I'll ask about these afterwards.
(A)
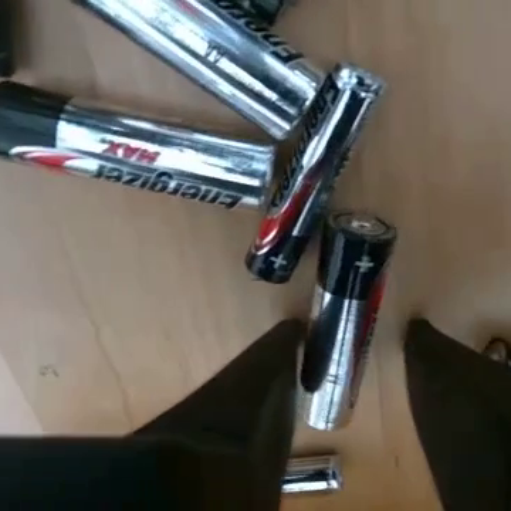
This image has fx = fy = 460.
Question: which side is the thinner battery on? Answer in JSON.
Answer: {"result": "right"}

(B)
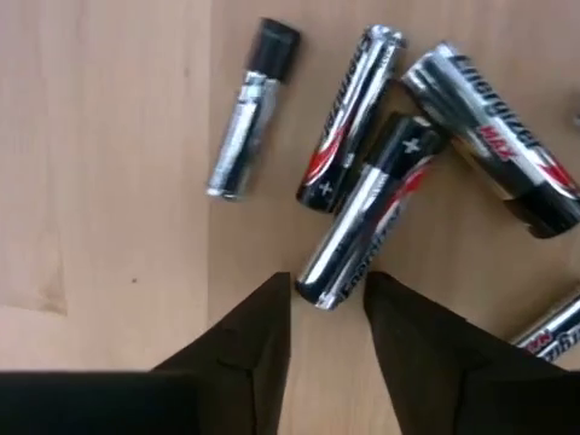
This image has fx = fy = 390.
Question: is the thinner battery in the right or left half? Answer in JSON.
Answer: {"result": "right"}

